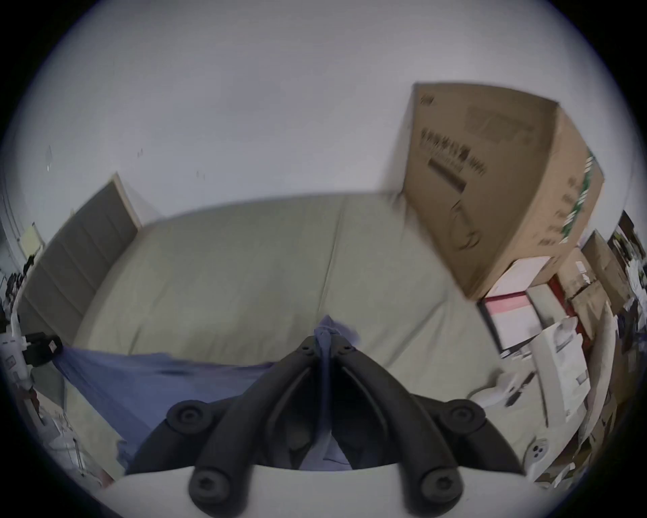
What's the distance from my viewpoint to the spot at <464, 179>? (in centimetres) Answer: Approximately 38.0 cm.
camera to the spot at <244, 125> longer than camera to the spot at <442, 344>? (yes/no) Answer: yes
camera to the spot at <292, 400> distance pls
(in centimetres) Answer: It's roughly 6.0 cm from the lens.
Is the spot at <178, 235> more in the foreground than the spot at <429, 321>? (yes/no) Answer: no
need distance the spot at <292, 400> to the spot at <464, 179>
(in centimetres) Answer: 55.8 cm or so.
